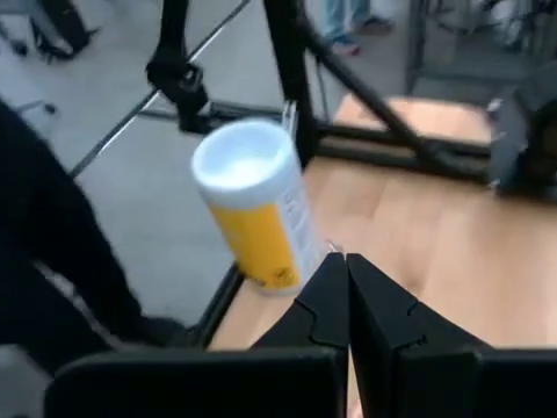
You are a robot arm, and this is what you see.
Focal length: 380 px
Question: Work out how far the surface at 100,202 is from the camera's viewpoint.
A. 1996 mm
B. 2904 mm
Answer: A

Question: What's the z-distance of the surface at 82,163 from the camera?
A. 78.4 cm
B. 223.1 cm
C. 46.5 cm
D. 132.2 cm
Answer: B

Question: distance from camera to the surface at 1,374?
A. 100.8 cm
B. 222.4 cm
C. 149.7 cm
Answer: C

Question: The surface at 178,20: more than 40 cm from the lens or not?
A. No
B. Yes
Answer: B

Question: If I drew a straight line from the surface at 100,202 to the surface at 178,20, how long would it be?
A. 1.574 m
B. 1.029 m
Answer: A

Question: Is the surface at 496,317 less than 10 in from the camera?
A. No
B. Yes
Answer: A

